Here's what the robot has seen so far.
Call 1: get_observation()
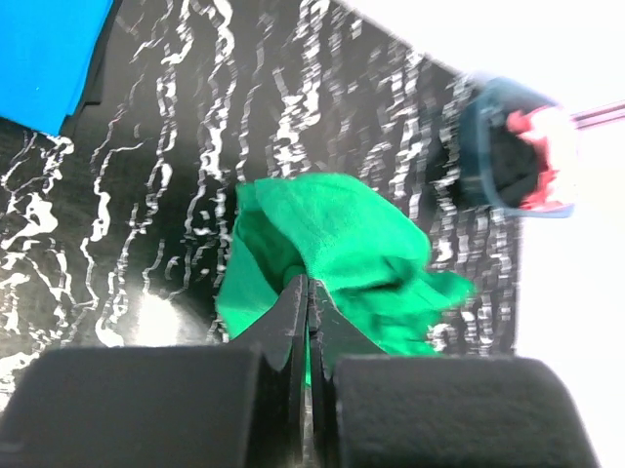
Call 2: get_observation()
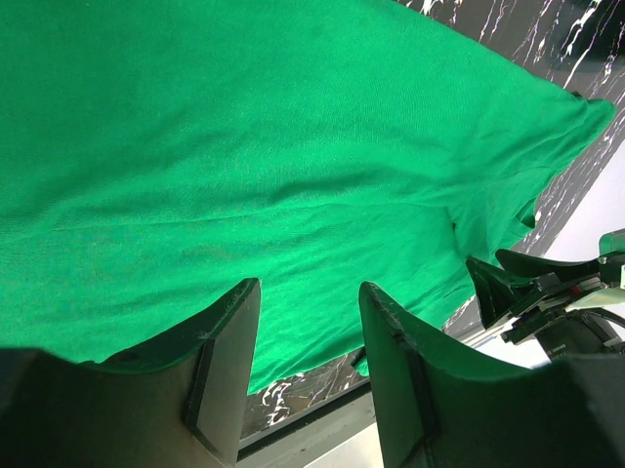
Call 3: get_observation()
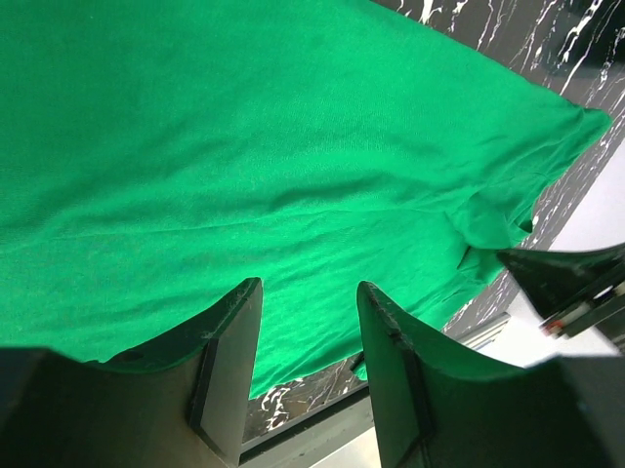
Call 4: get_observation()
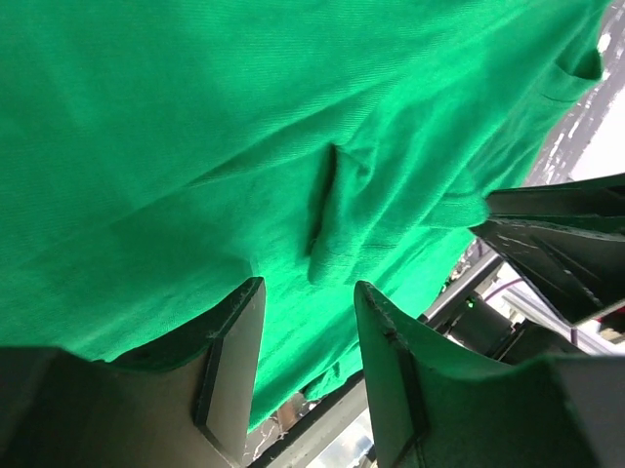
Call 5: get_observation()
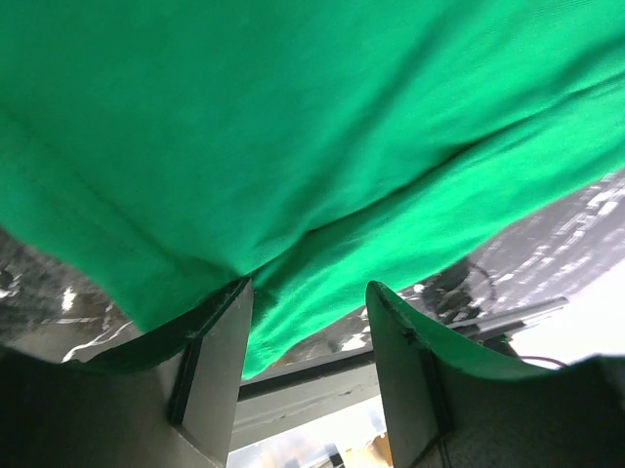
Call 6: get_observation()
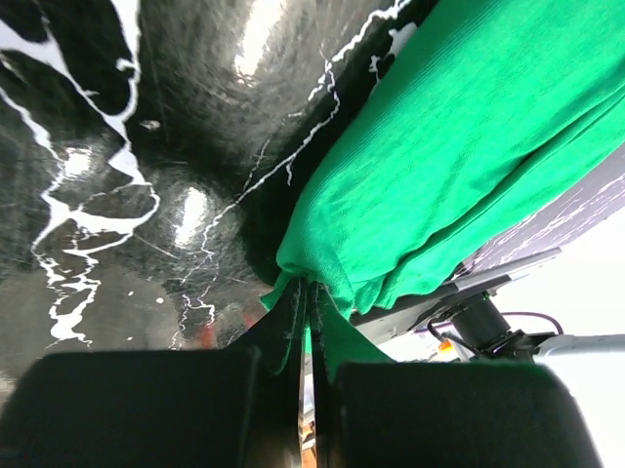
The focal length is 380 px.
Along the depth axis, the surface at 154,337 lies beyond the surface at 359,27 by 0.085 metres.
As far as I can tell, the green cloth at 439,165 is 0.147 metres from the camera.
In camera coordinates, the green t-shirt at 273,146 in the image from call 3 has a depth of 0.201 metres.
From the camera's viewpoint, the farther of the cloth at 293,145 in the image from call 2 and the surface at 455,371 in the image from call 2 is the cloth at 293,145 in the image from call 2.
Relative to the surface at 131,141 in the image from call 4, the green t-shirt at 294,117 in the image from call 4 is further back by 0.024 metres.
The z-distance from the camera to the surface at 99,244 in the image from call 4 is 0.095 metres.
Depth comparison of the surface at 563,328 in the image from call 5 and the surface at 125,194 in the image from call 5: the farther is the surface at 563,328 in the image from call 5.
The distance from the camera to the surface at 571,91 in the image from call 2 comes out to 0.398 metres.
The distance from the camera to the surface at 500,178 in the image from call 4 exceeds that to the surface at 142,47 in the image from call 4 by 0.200 metres.
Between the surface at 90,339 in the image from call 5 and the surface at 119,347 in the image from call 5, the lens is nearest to the surface at 119,347 in the image from call 5.
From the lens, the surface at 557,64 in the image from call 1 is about 0.683 metres away.
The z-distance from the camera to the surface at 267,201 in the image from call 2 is 0.214 metres.
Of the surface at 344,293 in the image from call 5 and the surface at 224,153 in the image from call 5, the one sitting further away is the surface at 344,293 in the image from call 5.
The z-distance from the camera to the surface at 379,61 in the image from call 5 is 0.102 metres.
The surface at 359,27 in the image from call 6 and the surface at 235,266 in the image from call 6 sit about 0.098 metres from each other.
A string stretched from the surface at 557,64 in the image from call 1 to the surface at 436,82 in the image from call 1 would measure 0.215 metres.
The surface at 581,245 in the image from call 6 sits 0.689 metres from the camera.
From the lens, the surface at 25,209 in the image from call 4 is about 0.077 metres away.
